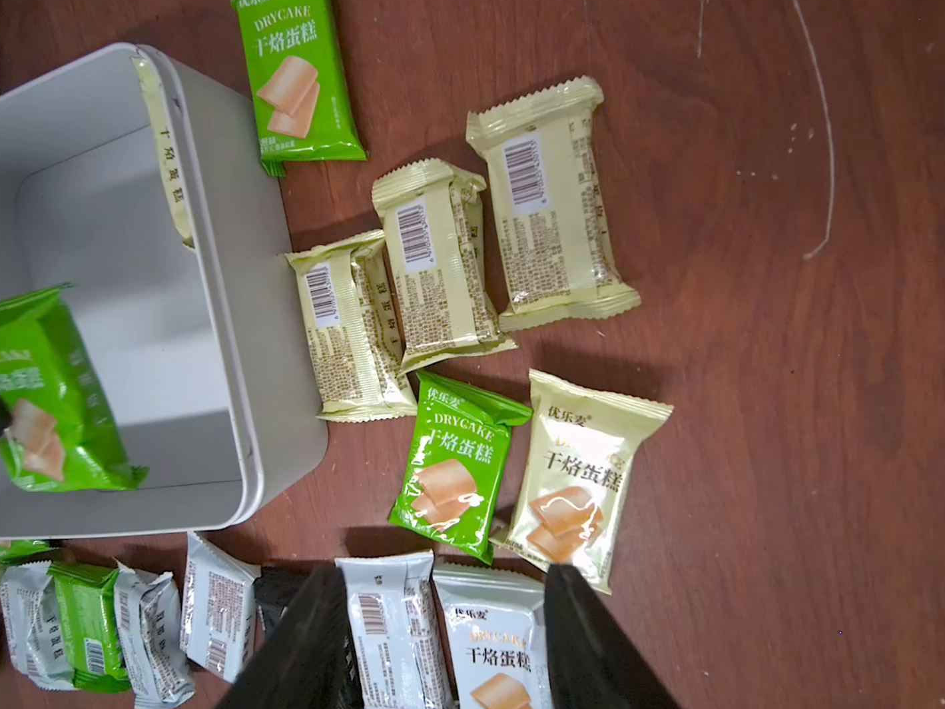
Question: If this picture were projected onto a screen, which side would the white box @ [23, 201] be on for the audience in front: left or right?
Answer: Left.

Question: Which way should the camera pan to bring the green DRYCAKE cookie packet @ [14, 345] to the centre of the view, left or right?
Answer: Left.

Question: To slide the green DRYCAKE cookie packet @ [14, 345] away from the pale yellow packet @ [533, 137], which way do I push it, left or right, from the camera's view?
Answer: Left.

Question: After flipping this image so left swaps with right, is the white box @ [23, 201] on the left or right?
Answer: Right.

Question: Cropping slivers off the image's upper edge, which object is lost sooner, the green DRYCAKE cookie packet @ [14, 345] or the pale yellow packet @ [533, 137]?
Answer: The pale yellow packet.

